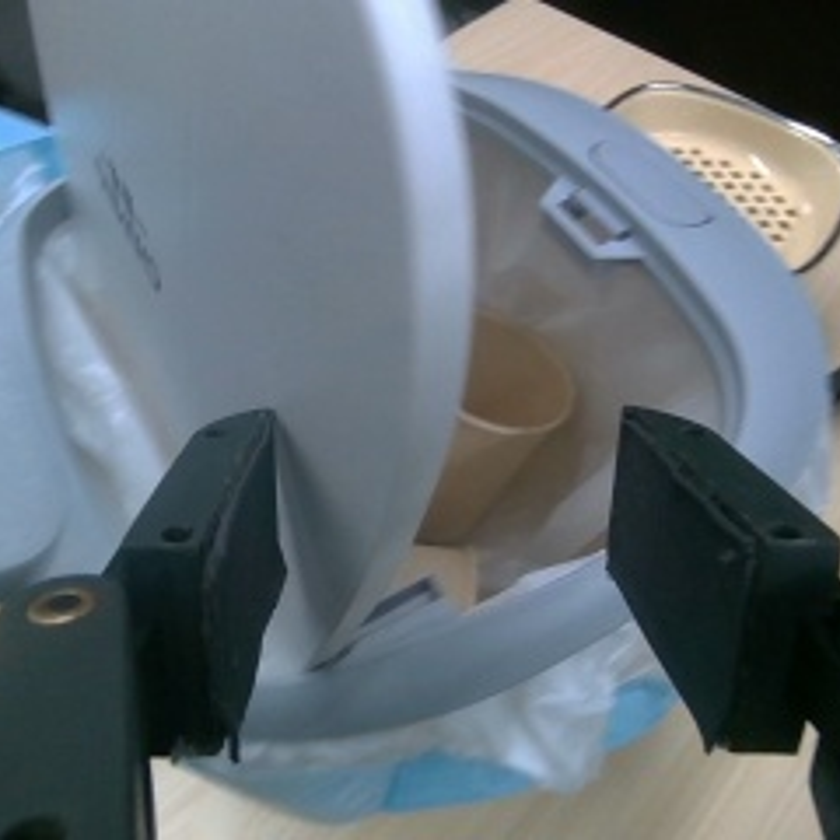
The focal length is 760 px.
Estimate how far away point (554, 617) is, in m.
0.15
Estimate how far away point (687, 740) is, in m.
0.37
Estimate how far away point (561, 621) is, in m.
0.15
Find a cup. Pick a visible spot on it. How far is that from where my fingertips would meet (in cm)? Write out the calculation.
Where the fingertips would meet: at (443, 463), depth ≈ 11.2 cm
Cup: at (519, 386), depth ≈ 32.7 cm
Ahead = object depth - fingertip depth = 32.7 - 11.2 = 21.5 cm
Right of the fingertips ≈ 5.3 cm
Down from the fingertips ≈ -2.0 cm
Distance = √(ahead² + right² + down²) = √(21.5² + 5.3² + (-2.0)²) = 22.2 cm
